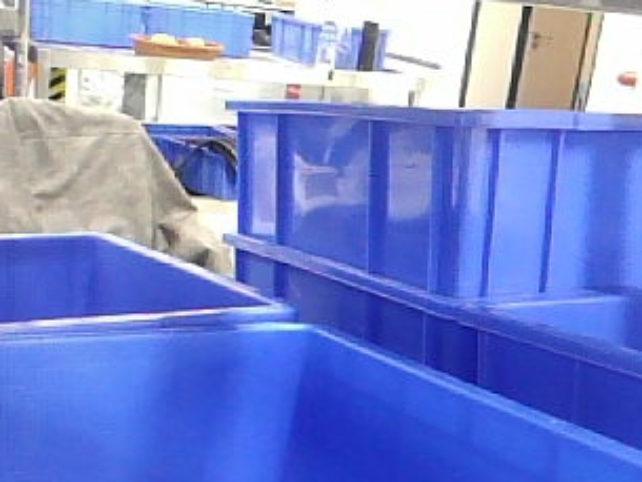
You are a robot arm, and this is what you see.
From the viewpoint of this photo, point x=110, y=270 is 40.5in away.
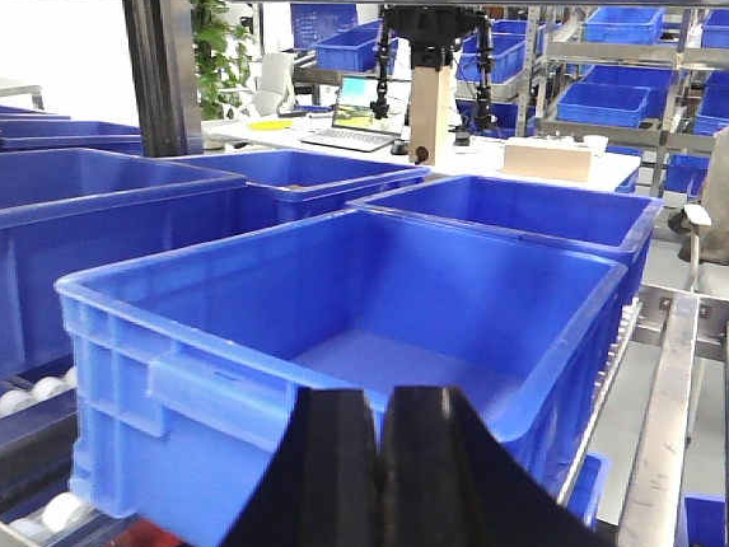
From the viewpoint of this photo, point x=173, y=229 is 29.0in away.
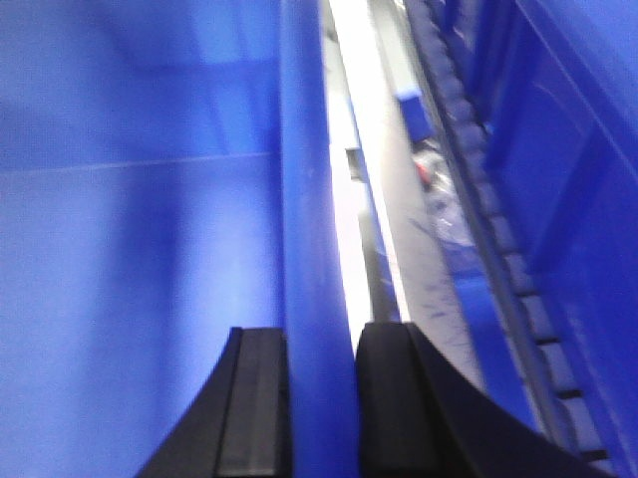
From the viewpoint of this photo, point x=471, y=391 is 3.3in away.
